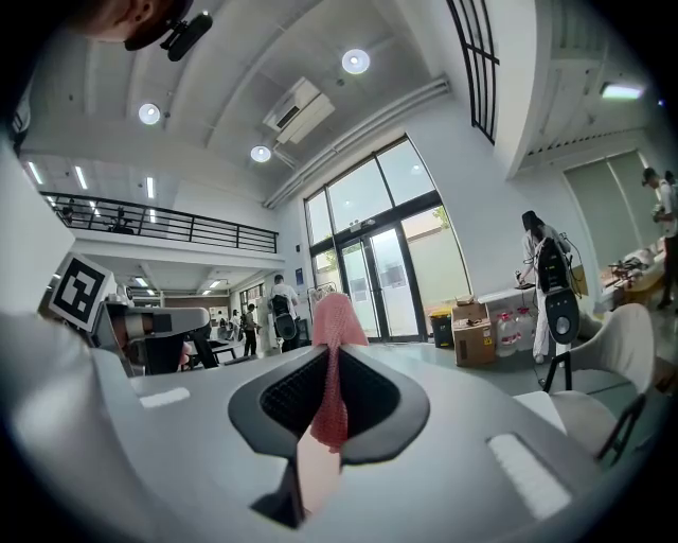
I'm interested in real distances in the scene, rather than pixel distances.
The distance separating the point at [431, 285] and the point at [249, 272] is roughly 520 cm.
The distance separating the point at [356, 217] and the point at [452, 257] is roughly 220 cm.
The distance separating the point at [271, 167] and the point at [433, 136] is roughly 462 cm.
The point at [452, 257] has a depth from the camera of 237 cm.
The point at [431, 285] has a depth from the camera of 257 cm.
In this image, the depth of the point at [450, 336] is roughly 203 cm.
